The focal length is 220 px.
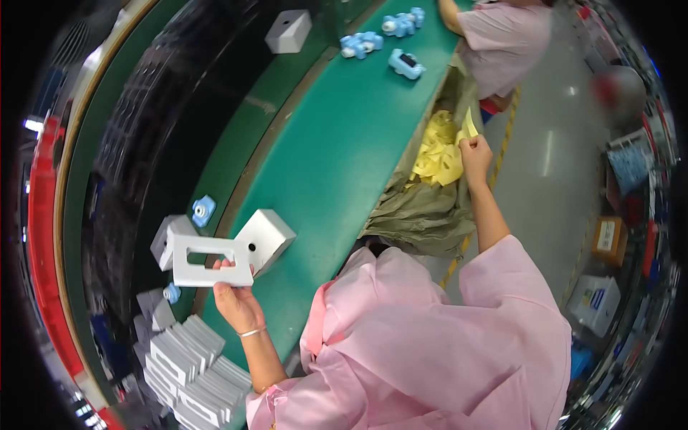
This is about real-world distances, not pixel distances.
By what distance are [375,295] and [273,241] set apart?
23.4 cm

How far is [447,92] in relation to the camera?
0.754m

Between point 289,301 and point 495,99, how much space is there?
1177mm

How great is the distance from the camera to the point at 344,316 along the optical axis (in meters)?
0.330

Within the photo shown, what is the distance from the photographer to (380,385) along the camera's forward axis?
162 millimetres

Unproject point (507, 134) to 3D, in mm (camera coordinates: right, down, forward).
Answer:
(1153, -591, 1216)

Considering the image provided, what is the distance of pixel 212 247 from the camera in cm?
32.6

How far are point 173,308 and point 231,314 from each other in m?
0.517

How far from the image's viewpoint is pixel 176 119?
1.820 ft

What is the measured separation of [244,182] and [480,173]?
1.866 ft

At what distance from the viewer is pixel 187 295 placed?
1.795 ft

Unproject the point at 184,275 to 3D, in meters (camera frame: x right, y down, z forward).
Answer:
(-0.245, 0.088, 0.251)

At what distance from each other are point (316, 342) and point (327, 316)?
0.052 metres

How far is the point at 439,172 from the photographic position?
29.77 inches

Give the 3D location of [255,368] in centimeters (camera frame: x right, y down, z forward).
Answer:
(-16.5, 27.0, 29.4)

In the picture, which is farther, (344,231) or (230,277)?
(344,231)

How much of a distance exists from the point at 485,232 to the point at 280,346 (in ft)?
1.996

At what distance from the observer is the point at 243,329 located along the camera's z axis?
29.9 centimetres

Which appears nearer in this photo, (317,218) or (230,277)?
(230,277)

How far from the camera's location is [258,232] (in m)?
0.441
